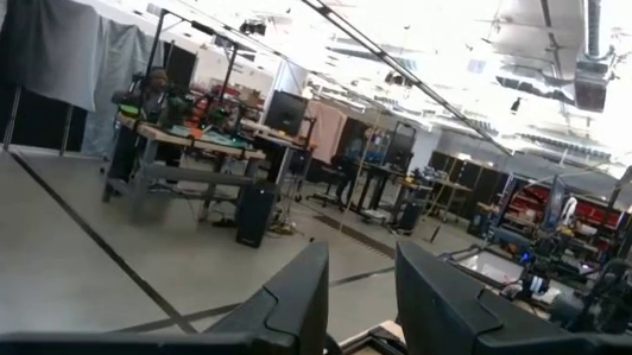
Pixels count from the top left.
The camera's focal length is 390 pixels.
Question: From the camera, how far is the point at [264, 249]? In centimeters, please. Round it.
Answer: 390 centimeters

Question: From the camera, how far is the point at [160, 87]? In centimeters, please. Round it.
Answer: 366 centimeters

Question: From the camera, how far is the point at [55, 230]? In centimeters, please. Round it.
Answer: 290 centimeters

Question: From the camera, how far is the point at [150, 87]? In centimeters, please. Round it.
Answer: 367 centimeters

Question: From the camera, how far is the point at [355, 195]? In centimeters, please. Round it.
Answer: 626 centimeters

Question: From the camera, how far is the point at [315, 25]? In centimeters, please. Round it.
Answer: 561 centimeters

